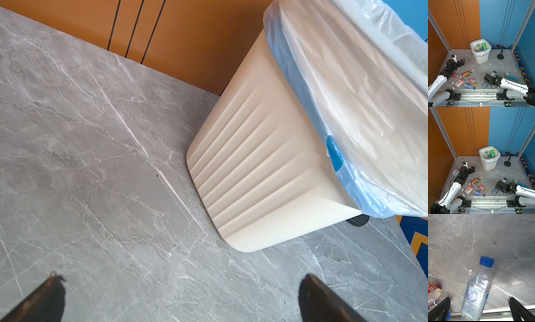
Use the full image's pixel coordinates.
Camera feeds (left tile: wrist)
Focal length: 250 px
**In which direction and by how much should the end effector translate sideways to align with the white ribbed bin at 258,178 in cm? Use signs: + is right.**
9.3

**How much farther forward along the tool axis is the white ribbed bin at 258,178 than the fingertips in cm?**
18.6

